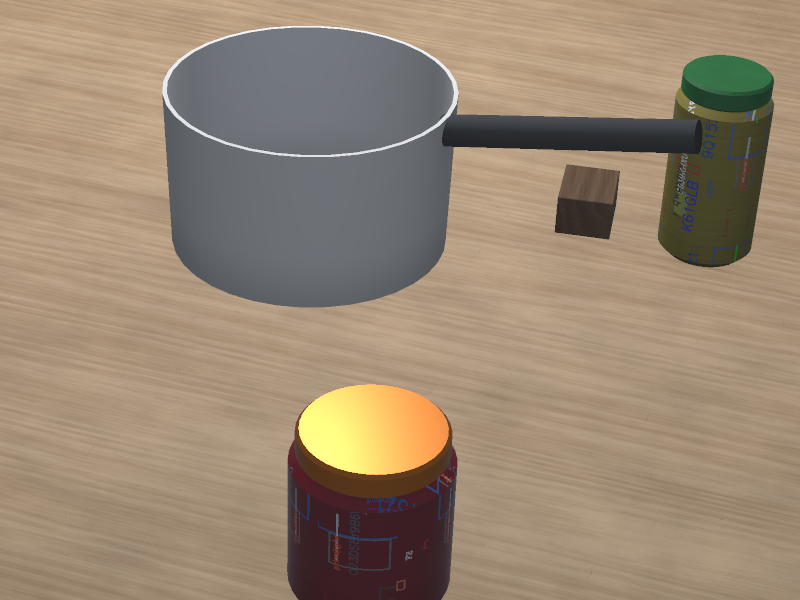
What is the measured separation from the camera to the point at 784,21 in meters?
1.647

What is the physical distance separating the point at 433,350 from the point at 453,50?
45.7 cm

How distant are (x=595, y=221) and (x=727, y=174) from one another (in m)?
0.110

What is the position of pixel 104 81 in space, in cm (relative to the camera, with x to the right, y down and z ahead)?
(-24.1, -17.8, 149.6)

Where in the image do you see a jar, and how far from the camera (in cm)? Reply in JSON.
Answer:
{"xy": [371, 497], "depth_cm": 91.5}

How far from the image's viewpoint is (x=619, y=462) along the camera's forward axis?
109.3 centimetres

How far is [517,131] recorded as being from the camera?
3.908 ft

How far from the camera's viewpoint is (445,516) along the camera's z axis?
3.101ft

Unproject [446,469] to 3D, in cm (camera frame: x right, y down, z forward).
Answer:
(2.4, 8.7, 94.1)

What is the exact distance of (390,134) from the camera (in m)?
1.348

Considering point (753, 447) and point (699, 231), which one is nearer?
point (753, 447)

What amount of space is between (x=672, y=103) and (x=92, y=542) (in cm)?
69.0

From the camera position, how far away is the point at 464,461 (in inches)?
42.86

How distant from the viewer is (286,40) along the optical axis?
132.6cm

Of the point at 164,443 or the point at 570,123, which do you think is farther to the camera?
the point at 570,123

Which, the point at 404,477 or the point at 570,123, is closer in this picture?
the point at 404,477

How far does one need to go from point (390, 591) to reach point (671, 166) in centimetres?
44.3

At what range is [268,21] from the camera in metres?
1.607

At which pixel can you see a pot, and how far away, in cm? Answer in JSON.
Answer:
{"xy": [337, 200], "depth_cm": 117.9}
